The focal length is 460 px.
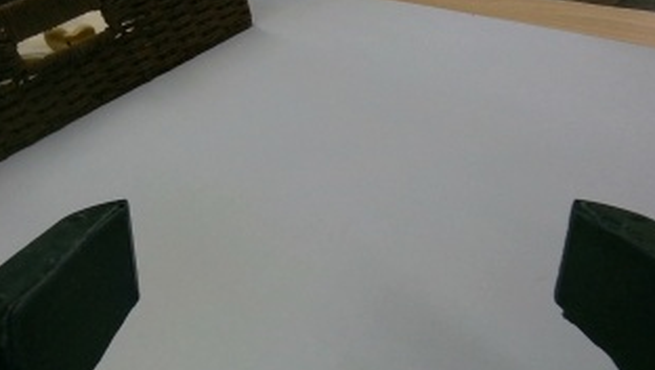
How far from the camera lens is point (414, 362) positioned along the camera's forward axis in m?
0.194

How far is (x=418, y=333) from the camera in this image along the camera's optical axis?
203mm

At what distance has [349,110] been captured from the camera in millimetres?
345

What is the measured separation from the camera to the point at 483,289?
0.702ft

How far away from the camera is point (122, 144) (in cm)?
37.0

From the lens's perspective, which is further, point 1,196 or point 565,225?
point 1,196

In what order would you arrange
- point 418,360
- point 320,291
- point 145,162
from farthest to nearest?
point 145,162 → point 320,291 → point 418,360

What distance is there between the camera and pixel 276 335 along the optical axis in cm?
21.4

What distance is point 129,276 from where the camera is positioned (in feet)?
0.279

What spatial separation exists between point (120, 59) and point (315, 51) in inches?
7.27

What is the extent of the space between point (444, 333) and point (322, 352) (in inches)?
2.13

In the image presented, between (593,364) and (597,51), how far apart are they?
9.80 inches

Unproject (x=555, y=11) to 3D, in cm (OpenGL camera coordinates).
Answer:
(21.1, 16.1, -43.3)

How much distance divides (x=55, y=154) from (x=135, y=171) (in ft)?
0.317

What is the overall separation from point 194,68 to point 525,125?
0.314 m

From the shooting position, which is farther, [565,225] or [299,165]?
[299,165]

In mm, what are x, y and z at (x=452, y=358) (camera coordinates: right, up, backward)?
(52, -72, -192)

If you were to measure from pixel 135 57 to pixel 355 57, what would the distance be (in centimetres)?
21.1

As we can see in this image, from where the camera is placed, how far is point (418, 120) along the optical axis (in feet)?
1.044

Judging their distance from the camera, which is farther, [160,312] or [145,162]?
[145,162]

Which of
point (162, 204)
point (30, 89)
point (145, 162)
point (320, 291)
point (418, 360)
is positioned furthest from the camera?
point (30, 89)

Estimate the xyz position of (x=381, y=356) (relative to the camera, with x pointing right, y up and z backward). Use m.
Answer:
(0.023, -0.074, -0.198)

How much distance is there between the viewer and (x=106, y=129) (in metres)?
0.393
